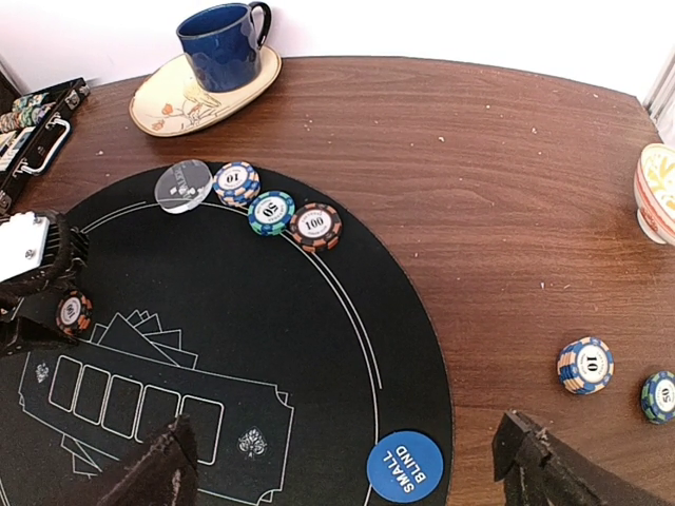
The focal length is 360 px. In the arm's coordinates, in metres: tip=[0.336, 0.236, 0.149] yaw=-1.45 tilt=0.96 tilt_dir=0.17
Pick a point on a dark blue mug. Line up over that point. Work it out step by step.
Dark blue mug: at (222, 42)
Going straight down, the gripper lands at: (364, 443)
Error right in the picture ≈ -0.131 m
Error up in the picture ≈ 0.356 m
Picture right, in the arm's axes = (cos(yaw), sin(yaw)) = (cos(-1.45), sin(-1.45)) = (0.121, -0.993)
Picture up, in the arm's axes = (-sin(yaw), cos(yaw)) = (0.993, 0.121)
Move = error right × picture right + error up × picture up = -0.131 × (0.121, -0.993) + 0.356 × (0.993, 0.121) = (0.338, 0.173) m
Target = tip + move = (0.336, 0.236) + (0.338, 0.173) = (0.674, 0.409) m
Distance to move = √(0.338² + 0.173²) = 0.380 m
Lined up before moving (within 0.02 m)? 0.380 ≥ 0.02, so no
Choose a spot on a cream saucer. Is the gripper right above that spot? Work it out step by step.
Cream saucer: at (170, 105)
Going straight down, the gripper lands at: (364, 443)
Error right in the picture ≈ -0.226 m
Error up in the picture ≈ 0.359 m
Picture right, in the arm's axes = (cos(yaw), sin(yaw)) = (cos(-1.45), sin(-1.45)) = (0.121, -0.993)
Picture up, in the arm's axes = (-sin(yaw), cos(yaw)) = (0.993, 0.121)
Move = error right × picture right + error up × picture up = -0.226 × (0.121, -0.993) + 0.359 × (0.993, 0.121) = (0.329, 0.268) m
Target = tip + move = (0.336, 0.236) + (0.329, 0.268) = (0.665, 0.504) m
Distance to move = √(0.329² + 0.268²) = 0.424 m
Lined up (within 0.02 m)? 0.424 ≥ 0.02, so no
